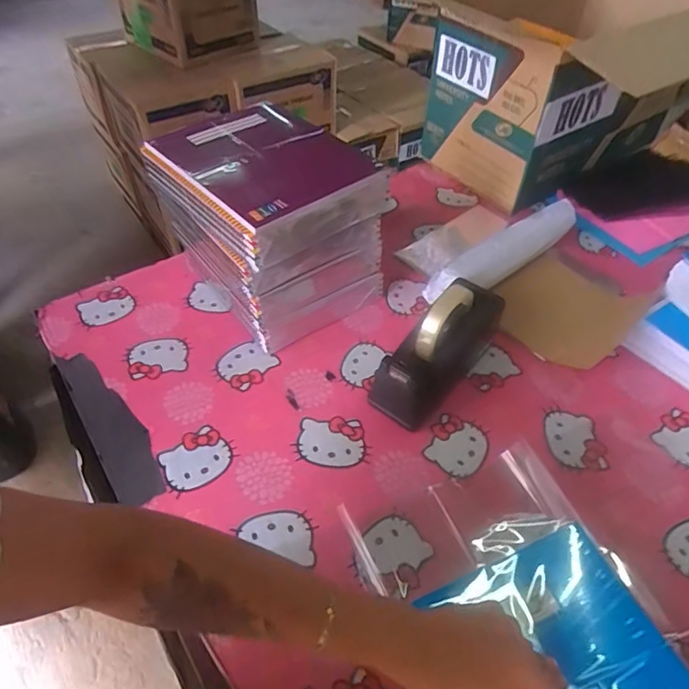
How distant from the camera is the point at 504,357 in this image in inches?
29.89

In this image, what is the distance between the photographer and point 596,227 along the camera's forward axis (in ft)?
3.282

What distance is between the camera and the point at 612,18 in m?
1.214

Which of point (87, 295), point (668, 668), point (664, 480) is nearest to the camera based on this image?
point (668, 668)

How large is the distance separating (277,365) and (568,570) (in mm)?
435

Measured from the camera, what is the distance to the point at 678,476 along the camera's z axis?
0.635 meters

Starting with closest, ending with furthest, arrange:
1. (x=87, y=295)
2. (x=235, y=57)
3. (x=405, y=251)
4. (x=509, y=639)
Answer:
1. (x=509, y=639)
2. (x=87, y=295)
3. (x=405, y=251)
4. (x=235, y=57)

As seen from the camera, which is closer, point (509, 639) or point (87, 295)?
point (509, 639)

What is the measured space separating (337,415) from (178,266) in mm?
409

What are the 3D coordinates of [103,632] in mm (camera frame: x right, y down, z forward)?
(-619, 739, 1333)

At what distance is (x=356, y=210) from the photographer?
2.149 ft

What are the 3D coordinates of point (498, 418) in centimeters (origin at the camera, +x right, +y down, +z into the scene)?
(20.3, 9.8, 68.4)

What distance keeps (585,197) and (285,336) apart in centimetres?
81.1

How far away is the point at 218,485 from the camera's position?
612mm

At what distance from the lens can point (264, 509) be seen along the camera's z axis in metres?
0.593

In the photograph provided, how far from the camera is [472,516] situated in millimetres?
587

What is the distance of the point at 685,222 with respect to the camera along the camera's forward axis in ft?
3.324

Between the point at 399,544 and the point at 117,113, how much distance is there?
1897 millimetres

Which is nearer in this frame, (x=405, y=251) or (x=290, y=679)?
(x=290, y=679)

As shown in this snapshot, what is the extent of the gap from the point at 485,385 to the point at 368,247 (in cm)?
25.4

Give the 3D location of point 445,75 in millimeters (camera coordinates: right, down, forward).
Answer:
(198, -527, 1018)

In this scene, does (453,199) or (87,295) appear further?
(453,199)

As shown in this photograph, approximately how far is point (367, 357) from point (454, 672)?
0.451m
